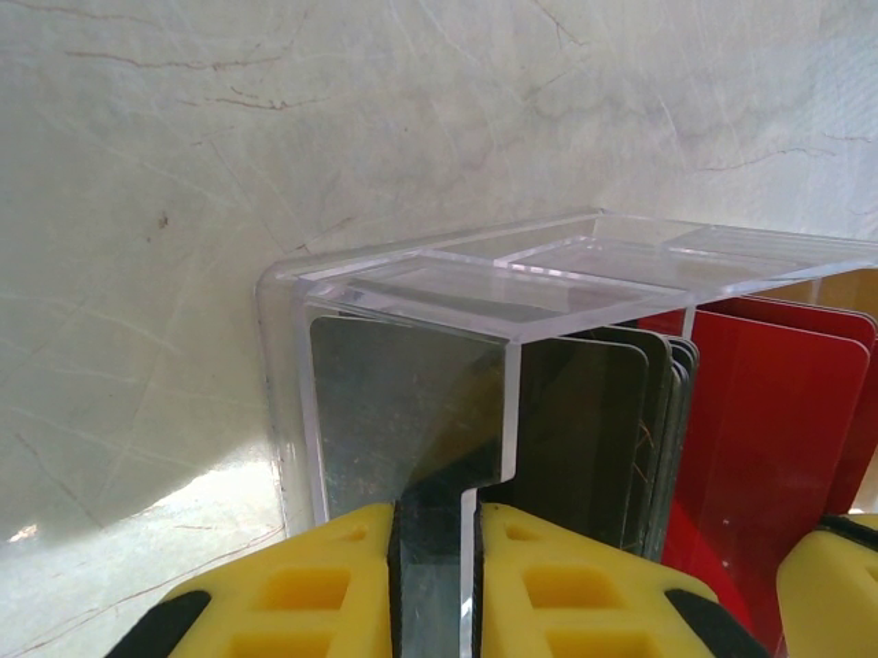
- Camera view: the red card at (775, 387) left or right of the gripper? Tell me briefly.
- The red card at (775, 387) is positioned to the gripper's right.
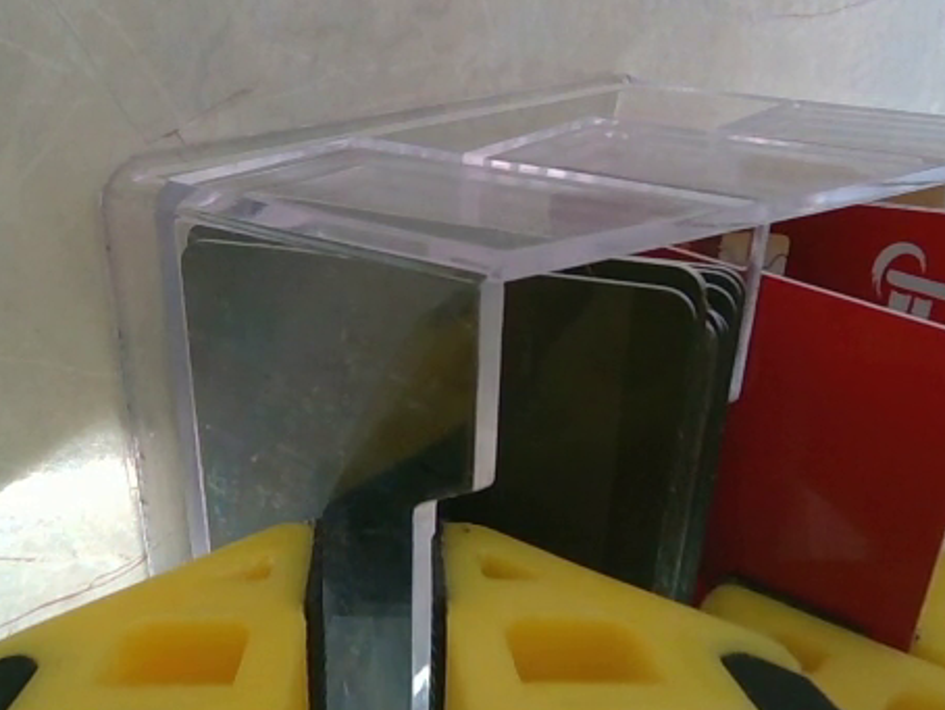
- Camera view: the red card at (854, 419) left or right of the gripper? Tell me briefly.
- The red card at (854, 419) is positioned to the gripper's right.
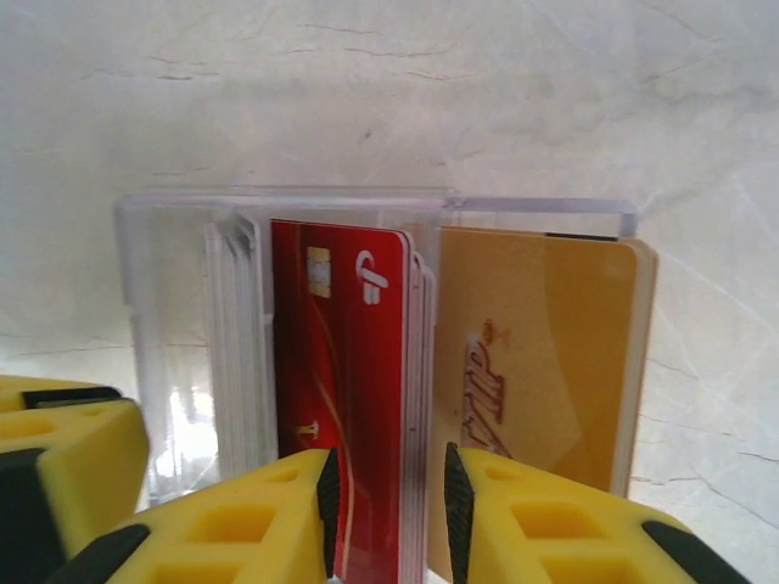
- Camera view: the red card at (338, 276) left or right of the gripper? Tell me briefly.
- The red card at (338, 276) is positioned to the gripper's left.
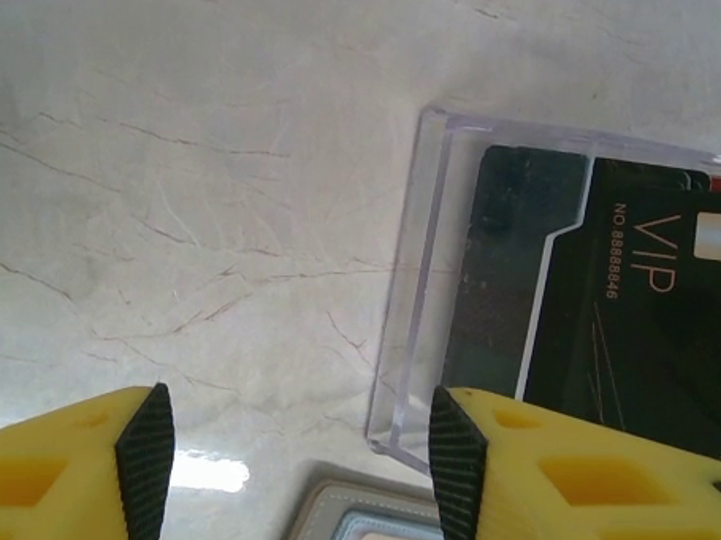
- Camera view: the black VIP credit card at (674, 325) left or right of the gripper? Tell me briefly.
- The black VIP credit card at (674, 325) is positioned to the gripper's right.
